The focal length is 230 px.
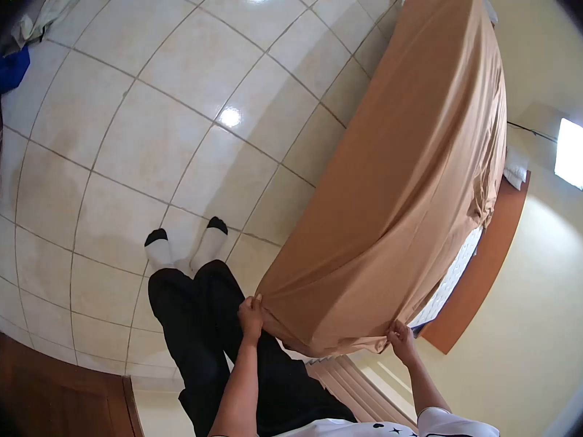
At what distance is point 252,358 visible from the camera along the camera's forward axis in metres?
0.392

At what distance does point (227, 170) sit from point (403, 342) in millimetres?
722

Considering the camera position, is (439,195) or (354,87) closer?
(439,195)

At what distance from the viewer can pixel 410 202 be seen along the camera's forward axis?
407 millimetres

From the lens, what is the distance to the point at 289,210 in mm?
979

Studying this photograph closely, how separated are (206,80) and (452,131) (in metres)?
0.681

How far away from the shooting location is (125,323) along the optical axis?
67.9 centimetres

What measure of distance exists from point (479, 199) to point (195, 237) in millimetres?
1218

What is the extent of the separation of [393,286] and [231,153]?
24.32 inches

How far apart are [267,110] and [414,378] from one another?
0.893 m

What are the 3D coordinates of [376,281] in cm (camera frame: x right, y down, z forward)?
(17.7, 13.0, 42.8)

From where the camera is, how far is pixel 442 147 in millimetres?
394

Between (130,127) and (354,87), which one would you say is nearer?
(130,127)

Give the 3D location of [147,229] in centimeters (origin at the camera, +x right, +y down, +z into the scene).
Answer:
(-47.5, 3.4, 62.9)

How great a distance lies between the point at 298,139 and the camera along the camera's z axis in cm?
81.0

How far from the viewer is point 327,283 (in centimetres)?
43.7

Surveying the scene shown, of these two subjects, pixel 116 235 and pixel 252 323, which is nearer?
pixel 252 323

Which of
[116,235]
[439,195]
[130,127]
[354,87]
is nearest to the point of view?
[439,195]

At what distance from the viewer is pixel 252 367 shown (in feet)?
1.219

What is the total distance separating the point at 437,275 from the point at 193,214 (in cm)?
90.0

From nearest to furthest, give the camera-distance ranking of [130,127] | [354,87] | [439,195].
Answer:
[439,195] → [130,127] → [354,87]

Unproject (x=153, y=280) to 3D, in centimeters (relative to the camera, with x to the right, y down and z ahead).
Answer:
(-46.0, 20.3, 62.7)

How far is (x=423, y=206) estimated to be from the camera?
417 millimetres
